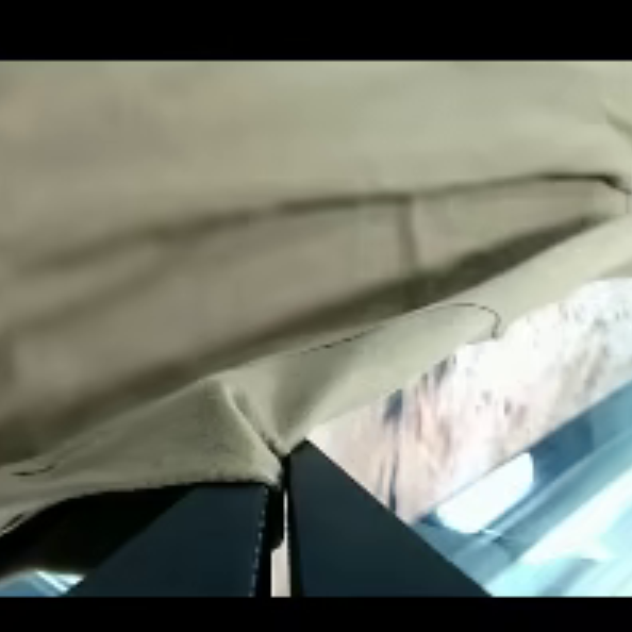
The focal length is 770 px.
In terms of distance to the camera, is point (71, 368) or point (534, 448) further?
point (534, 448)

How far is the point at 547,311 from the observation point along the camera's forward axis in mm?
599

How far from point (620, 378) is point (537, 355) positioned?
0.494 ft

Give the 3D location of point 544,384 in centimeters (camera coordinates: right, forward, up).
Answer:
(17.8, 60.8, -5.4)

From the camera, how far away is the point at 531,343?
0.588m

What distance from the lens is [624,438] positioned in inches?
28.34

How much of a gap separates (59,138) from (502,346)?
35.7cm

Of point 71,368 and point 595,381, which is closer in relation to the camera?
point 71,368

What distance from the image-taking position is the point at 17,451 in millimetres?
314

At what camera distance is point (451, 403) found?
0.522m

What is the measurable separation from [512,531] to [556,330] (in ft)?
0.526

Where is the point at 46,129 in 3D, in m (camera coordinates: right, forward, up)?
(-0.110, 0.310, 0.076)

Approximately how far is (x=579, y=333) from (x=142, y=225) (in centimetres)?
41.9

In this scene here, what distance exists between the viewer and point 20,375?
1.028 ft

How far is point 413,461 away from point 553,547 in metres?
0.212

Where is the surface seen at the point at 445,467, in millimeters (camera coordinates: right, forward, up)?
(87, 522, -103)

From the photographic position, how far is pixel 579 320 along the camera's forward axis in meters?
0.637

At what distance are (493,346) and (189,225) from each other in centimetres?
27.2

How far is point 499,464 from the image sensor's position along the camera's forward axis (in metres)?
0.571

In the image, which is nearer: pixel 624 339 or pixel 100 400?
pixel 100 400

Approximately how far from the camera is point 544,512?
2.036ft
